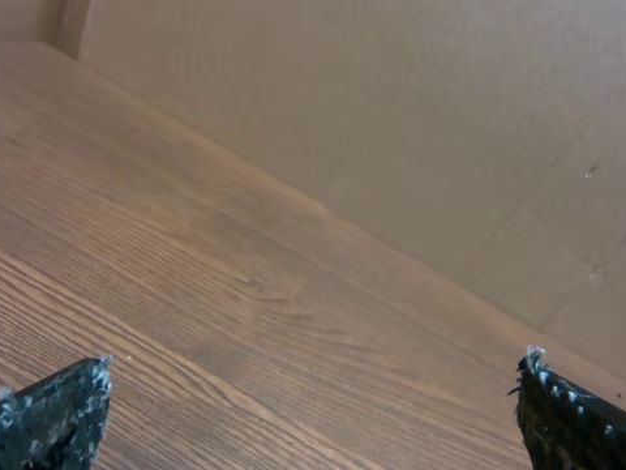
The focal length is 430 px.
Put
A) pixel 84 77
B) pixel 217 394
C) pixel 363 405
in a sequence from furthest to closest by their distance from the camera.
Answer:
1. pixel 84 77
2. pixel 363 405
3. pixel 217 394

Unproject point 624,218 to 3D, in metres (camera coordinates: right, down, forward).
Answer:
(0.411, -0.022, 0.550)

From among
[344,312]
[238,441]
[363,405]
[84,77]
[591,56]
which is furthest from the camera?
[84,77]

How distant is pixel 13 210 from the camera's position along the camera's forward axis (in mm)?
337

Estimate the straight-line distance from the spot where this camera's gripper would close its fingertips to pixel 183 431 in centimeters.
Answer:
19.7

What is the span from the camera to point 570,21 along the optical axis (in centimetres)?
48.4

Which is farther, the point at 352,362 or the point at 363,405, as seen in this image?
the point at 352,362

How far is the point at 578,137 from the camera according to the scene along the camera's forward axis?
1.727ft

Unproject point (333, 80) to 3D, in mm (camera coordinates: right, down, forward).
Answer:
(27, -206, 566)

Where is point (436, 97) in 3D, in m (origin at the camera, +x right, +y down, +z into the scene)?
(0.159, -0.178, 0.545)

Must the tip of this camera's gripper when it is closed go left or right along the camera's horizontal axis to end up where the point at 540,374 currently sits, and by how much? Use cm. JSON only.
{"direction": "right", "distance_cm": 4.7}

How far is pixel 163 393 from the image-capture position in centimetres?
26.9

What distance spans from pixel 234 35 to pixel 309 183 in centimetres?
22.5

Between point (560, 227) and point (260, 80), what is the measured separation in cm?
45.9

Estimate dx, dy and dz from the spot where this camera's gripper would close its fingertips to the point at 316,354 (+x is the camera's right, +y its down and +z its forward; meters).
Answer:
(0.003, 0.068, 0.268)

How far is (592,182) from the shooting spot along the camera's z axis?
0.541 metres

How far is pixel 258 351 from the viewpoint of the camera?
335 mm

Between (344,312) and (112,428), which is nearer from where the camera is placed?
(112,428)

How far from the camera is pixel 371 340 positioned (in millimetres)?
414

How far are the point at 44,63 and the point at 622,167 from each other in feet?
2.559

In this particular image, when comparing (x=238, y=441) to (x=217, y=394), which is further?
(x=217, y=394)

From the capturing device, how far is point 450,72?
0.531 meters

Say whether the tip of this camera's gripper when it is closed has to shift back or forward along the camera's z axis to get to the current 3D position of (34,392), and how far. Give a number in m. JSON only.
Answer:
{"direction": "back", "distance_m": 0.021}

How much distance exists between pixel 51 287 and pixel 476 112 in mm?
503

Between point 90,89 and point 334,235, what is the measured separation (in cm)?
39.1

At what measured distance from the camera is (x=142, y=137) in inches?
21.25

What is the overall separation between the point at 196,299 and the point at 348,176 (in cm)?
32.8
